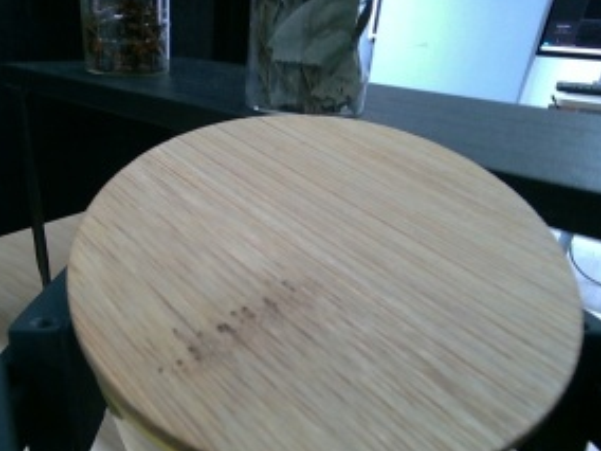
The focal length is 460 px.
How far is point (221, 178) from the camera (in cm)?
9.1
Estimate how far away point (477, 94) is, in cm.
160.3
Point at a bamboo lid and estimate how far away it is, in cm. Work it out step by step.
Location: (320, 297)
Opposite edges: (70, 302), (578, 302)
Apparent size = 578 - 70 = 508 px
Real size ≈ 7.5 cm
Depth = focal length × real size / apparent size = 460 × 7.5 / 508 = 6.8 cm
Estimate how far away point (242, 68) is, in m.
0.407
